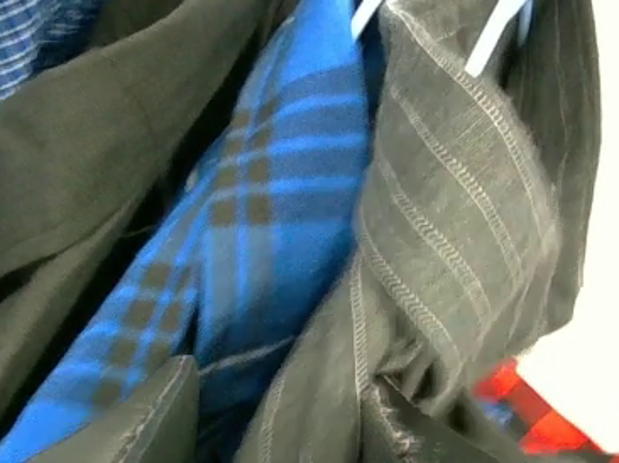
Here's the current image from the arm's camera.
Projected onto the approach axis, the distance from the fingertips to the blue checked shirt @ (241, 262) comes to 1.0 in.
